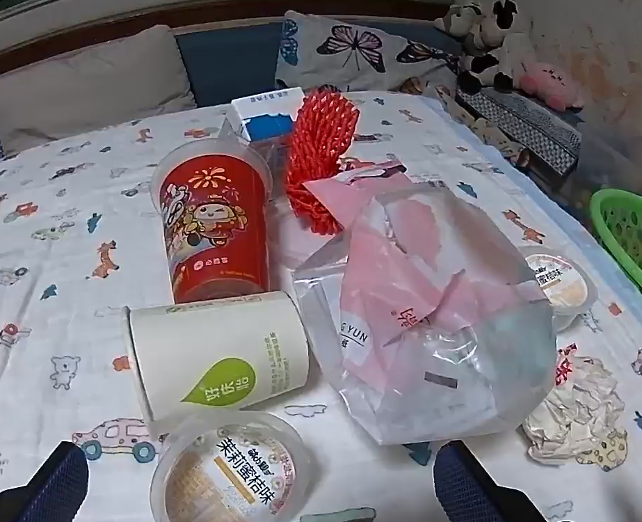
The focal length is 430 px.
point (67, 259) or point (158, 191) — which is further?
point (67, 259)

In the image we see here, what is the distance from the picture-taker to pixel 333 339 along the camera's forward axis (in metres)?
0.192

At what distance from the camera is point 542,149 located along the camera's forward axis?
1.078 m

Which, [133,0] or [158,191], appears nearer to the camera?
[158,191]

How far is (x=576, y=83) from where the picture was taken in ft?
3.666

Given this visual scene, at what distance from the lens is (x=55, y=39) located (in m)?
1.217

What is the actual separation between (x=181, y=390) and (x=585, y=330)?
281mm

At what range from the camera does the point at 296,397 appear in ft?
0.743

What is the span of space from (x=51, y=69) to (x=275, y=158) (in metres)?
1.072

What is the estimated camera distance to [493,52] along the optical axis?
4.149ft

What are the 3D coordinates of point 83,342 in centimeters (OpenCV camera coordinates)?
(-15.8, 5.2, 25.1)

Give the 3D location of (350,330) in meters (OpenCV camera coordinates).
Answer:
(0.013, 0.029, 0.178)

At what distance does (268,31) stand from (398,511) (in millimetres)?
1354

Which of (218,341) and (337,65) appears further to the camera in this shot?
(337,65)

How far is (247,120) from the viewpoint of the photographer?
1.036ft

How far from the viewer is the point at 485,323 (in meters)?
0.156

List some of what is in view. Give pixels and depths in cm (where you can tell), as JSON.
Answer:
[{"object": "white paper cup", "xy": [220, 355], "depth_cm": 18.3}, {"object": "round clear-plastic pudding cup", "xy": [233, 481]}]

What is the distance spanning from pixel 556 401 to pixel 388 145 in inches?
15.13
